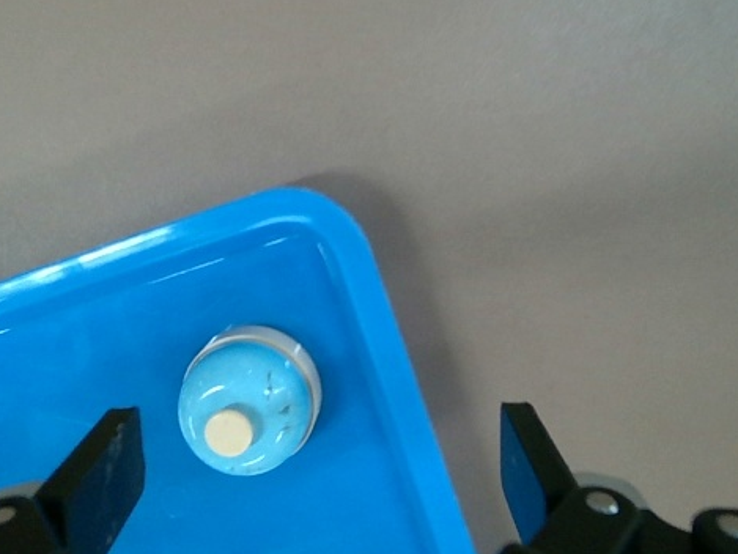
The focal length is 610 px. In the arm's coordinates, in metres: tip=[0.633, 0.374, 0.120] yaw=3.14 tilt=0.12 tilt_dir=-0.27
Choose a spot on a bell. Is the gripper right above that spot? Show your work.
Bell: at (246, 400)
Going straight down, the gripper lands at: (358, 320)
Offset right in the image ≈ -0.049 m
Offset up in the image ≈ -0.035 m
Image right, in the arm's axes = (cos(yaw), sin(yaw)) = (cos(3.14), sin(3.14)) = (-1.000, 0.002)
Image up, in the arm's axes = (-sin(yaw), cos(yaw)) = (-0.002, -1.000)
Move = offset right · image right + offset up · image up = -0.049 · (-1.000, 0.002) + (-0.035) · (-0.002, -1.000) = (0.049, 0.035) m
Goal = tip + move = (0.633, 0.374) + (0.049, 0.035) = (0.682, 0.409) m
Distance to move = √(0.049² + 0.035²) = 0.060 m
Lined up (within 0.02 m)? 0.060 ≥ 0.02, so no
